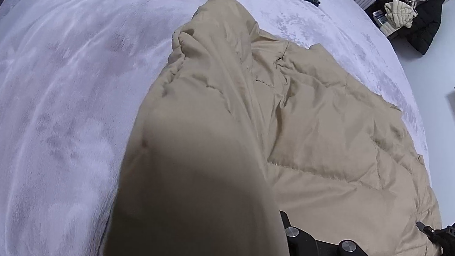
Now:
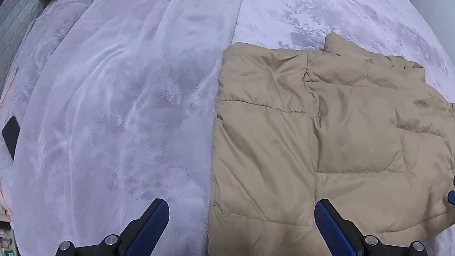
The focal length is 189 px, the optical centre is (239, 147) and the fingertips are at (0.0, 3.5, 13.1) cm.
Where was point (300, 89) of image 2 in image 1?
[272, 66]
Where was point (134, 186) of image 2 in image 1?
[45, 125]
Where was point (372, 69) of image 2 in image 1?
[352, 83]
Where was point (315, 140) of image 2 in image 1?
[275, 123]
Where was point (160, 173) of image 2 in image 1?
[77, 120]
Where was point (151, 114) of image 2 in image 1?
[97, 54]
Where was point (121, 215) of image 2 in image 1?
[20, 153]
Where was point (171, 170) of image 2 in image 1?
[89, 121]
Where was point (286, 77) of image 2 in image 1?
[259, 51]
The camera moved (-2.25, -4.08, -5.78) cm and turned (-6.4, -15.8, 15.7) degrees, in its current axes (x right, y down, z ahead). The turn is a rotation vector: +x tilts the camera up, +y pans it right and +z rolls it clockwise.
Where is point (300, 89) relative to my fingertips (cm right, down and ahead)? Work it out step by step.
Same point in image 1: (272, 66)
Lens distortion: small
Corrected for the turn = (272, 66) rotated by (6.4, 15.8, -15.7) degrees = (302, 18)
Parallax in y = 18 − 89 = -71 px
Pixels from centre = 18 − 147 = -129 px
Depth = (focal length × move down − pixels from centre × move ahead) ÷ parallax = (189 × (-4.08) − (-129) × (-5.78)) ÷ (-71) = (-771.12 − 745.62) ÷ (-71) = -1516.74 ÷ (-71) = 21.4 cm
Right of the camera ≈ 7.5 cm
Down from the camera ≈ -7.1 cm
Offset = (right, down, depth) − fingertips = (7.5, -7.1, 21.4) − (0.0, 3.5, 13.1) = (7.5, -10.6, 8.3) cm
Between the fingers? no
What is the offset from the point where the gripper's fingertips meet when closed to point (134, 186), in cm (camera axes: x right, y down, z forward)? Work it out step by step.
Same point in image 1: (45, 125)
Lens distortion: too large to triangulate
Depth by eye ≈ 21.6 cm
Right of the camera ≈ -13.7 cm
Down from the camera ≈ 5.2 cm
Offset = (right, down, depth) − fingertips = (-13.7, 5.2, 21.6) − (0.0, 3.5, 13.1) = (-13.7, 1.7, 8.5) cm
Between the fingers? no
